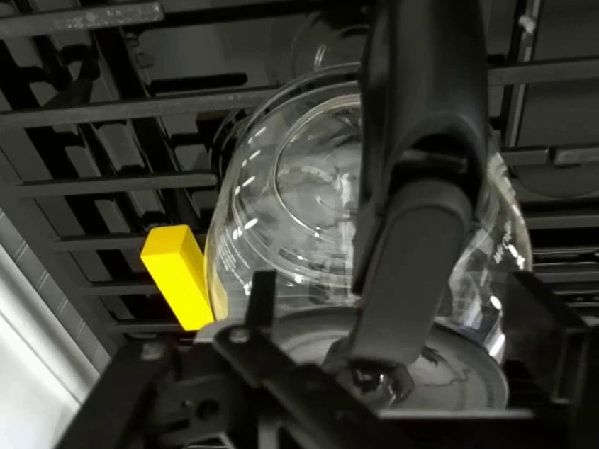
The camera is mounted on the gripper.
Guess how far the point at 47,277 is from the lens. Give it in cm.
51.0 centimeters
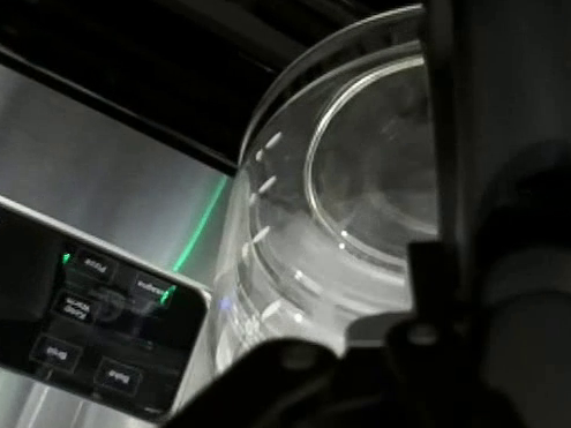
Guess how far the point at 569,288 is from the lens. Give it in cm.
13.7 centimeters
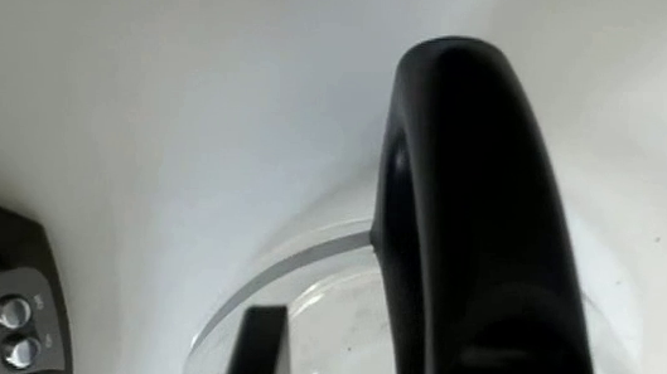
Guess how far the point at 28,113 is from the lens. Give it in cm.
26.9 centimeters
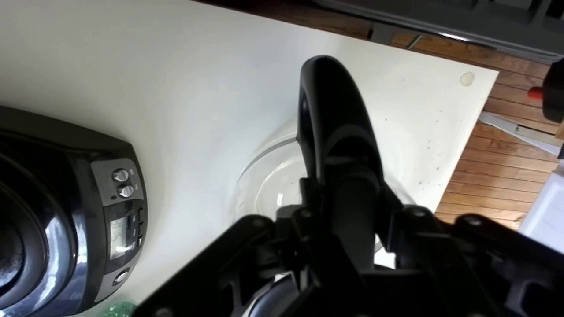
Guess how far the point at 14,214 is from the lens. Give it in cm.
20.8 centimeters
